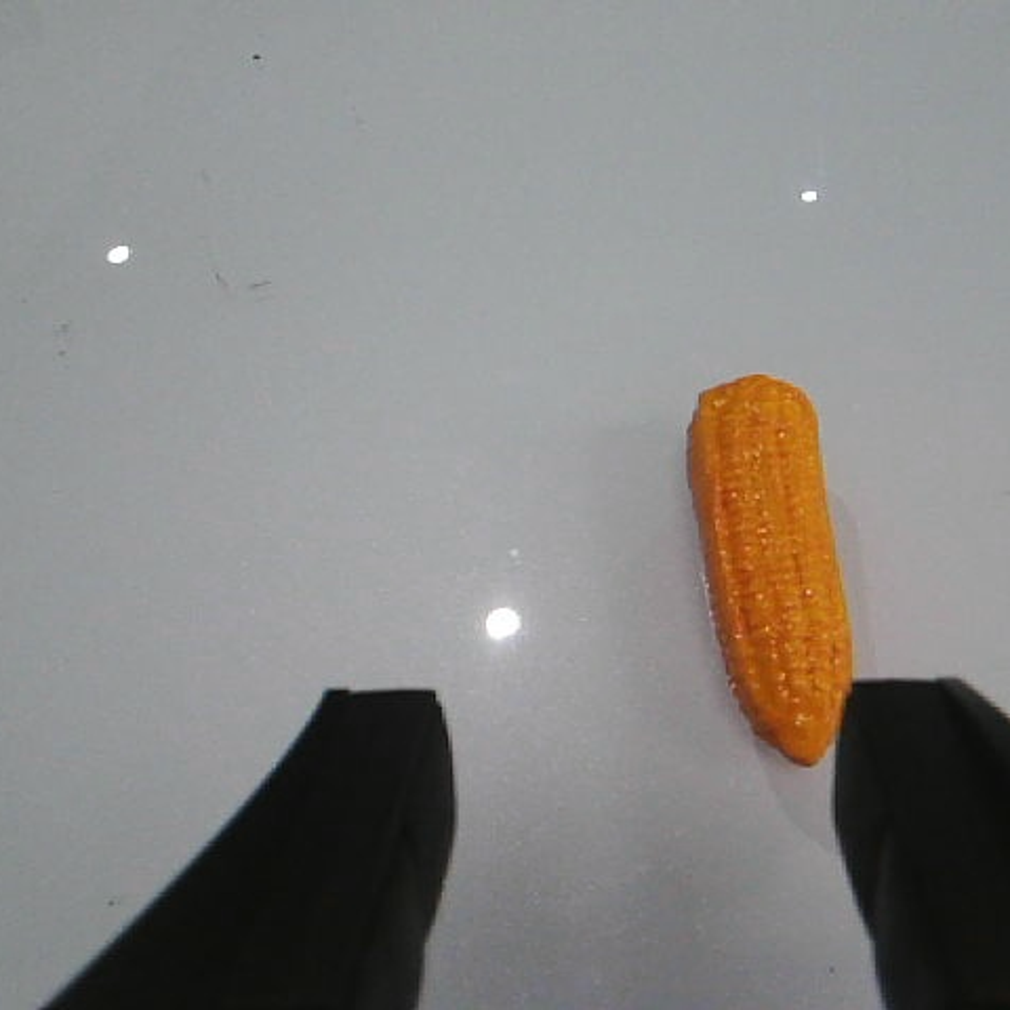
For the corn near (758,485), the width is 0.040 m.
